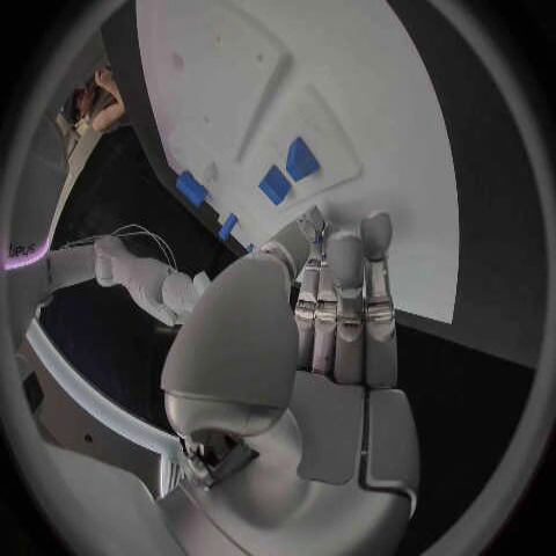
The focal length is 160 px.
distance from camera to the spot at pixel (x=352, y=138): 0.07 m.
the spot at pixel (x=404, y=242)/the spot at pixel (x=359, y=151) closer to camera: The spot at pixel (x=359, y=151).
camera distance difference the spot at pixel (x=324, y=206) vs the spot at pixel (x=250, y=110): 0.05 m.
